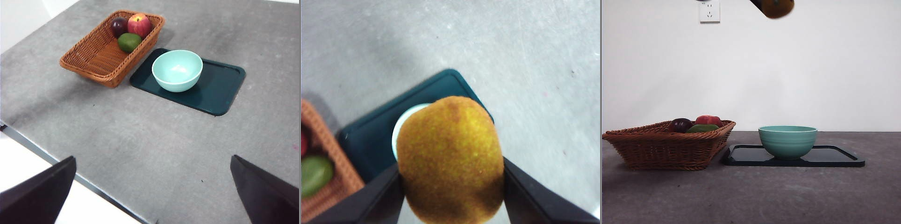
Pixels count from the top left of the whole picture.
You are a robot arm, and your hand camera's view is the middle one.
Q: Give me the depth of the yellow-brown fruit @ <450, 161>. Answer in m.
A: 0.096 m
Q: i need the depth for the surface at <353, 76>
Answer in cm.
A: 42.1 cm
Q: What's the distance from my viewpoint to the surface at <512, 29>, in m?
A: 0.509 m
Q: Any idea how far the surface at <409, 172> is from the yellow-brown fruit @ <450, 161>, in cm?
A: 2.1 cm
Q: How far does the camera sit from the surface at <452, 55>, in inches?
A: 18.4 in
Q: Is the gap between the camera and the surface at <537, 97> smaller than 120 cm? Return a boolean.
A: true
